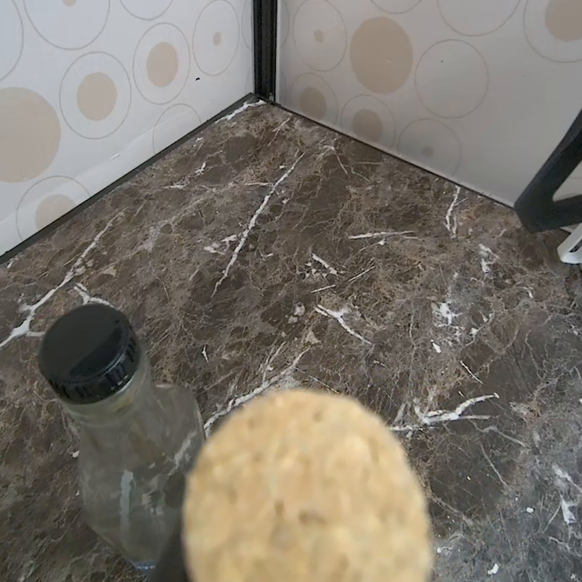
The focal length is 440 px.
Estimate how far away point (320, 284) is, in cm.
50.1
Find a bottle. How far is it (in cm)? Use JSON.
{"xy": [134, 420], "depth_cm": 15.6}
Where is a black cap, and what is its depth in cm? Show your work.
Pixel: (90, 349)
Edges: (64, 315), (115, 392)
Size in the image = √((115 − 64)² + (392 − 315)²) = 92 px
Physical size ≈ 2.9 cm
Depth = focal length × physical size ÷ size in the image = 440 × 2.9 ÷ 92 = 13.9 cm
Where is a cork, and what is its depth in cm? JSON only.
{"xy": [342, 542], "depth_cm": 6.3}
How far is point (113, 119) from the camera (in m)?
0.600
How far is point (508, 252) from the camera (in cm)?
53.9
